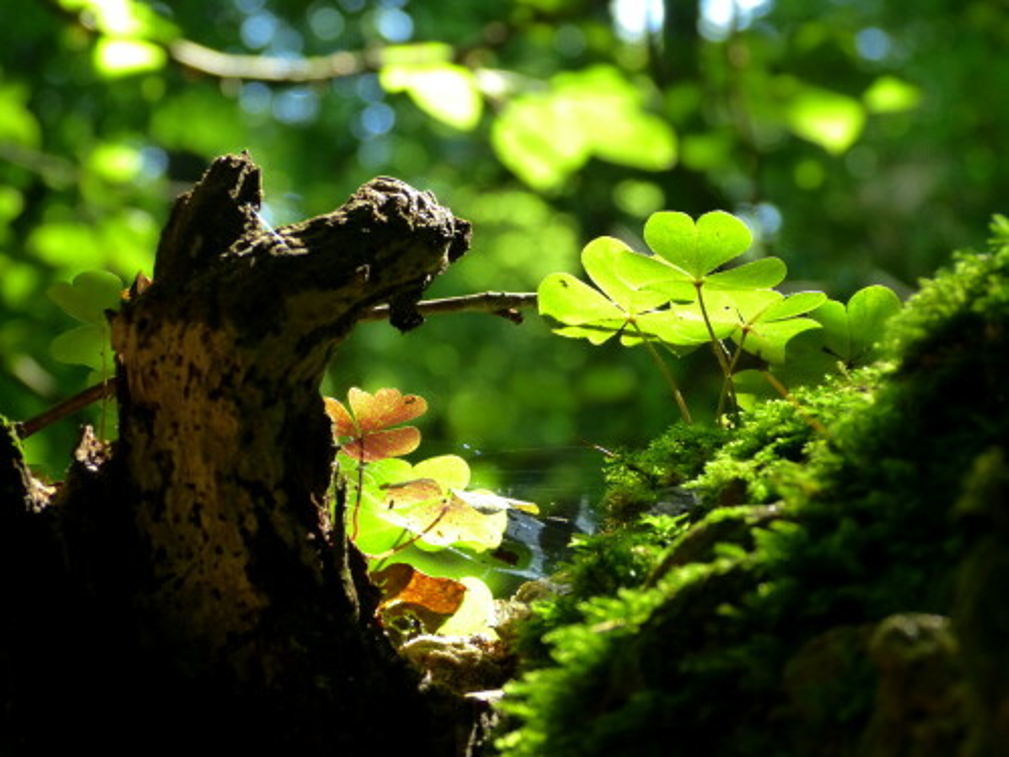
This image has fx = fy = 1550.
In the real scene, the twig at (378, 313) and the green leaf at (580, 128) are separated by 345 mm, point to point.
At full length, the twig at (378, 313) measures close to 156 mm.
Going straight from the leaf stem at (719, 356) to the small plant sprout at (91, 326) covers 188 mm.
Of the green leaf at (580, 128) and the clover-shaped leaf at (434, 507), the camera is farther from the green leaf.
The leaf stem at (719, 356) lies at roughly 475 mm from the camera.
